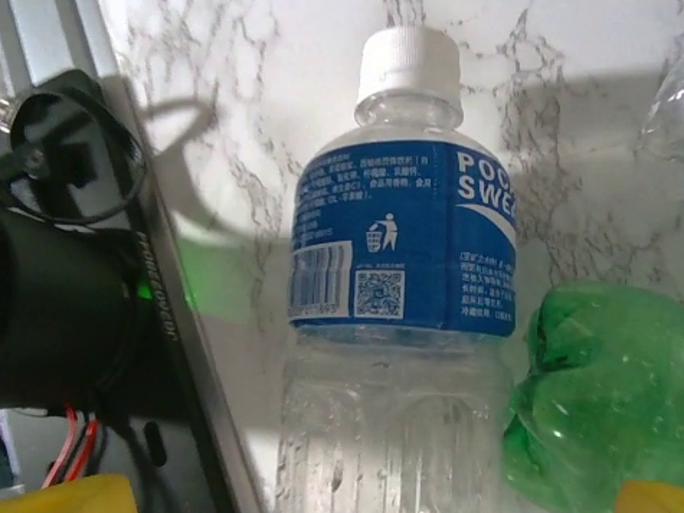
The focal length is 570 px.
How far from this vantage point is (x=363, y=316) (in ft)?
0.44

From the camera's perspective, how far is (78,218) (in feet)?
0.72

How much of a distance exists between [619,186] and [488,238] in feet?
0.24

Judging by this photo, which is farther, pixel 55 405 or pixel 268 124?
pixel 268 124

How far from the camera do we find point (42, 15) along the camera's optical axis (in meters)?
0.26

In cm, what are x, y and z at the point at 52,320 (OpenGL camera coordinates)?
(-8.4, -1.9, -16.7)

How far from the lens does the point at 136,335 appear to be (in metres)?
0.20

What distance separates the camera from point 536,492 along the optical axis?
5.39 inches

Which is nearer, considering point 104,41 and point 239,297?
point 239,297

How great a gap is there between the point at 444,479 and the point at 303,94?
0.15 m

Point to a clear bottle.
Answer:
(401,372)

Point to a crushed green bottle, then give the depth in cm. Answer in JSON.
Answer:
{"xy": [660, 399], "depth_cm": 12.2}

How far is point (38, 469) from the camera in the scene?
209 millimetres

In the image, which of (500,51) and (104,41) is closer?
(500,51)

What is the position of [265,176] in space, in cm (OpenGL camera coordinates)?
(-2.9, 3.0, -21.8)

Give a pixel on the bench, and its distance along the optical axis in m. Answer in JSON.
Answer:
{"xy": [272, 55], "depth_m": 0.228}

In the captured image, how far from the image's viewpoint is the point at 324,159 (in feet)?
0.50

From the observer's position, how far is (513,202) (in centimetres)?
15.3

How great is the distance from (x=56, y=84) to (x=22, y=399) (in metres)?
0.13

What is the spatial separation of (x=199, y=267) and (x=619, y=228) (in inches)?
5.89
